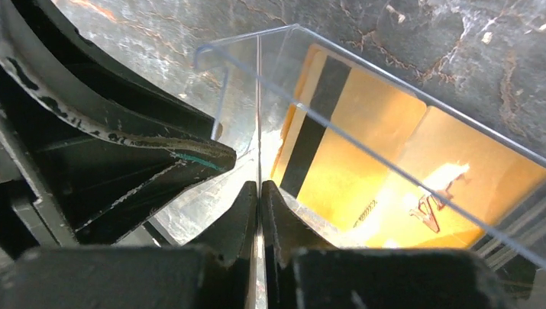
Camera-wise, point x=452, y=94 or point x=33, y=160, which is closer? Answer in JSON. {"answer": "point x=33, y=160"}
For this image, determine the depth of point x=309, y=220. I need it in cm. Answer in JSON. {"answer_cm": 20.2}
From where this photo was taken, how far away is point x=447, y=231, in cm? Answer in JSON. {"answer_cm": 15.3}
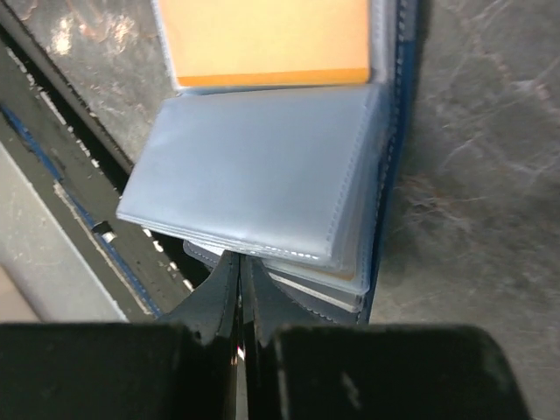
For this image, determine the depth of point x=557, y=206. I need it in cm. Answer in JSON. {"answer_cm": 10.9}
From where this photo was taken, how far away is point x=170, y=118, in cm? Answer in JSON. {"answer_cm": 15.1}
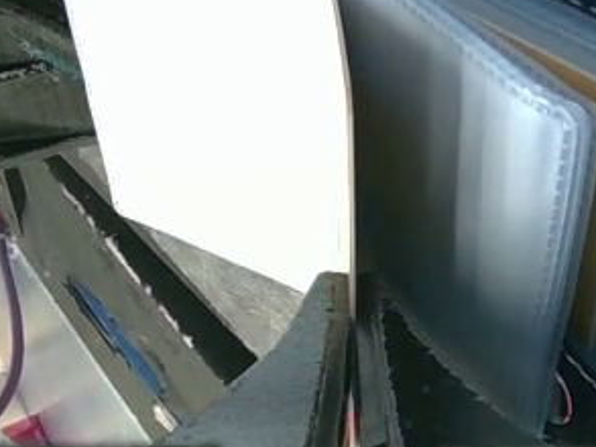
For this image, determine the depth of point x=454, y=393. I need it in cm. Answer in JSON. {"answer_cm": 9.1}
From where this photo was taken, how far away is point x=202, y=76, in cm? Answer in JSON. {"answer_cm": 17.5}
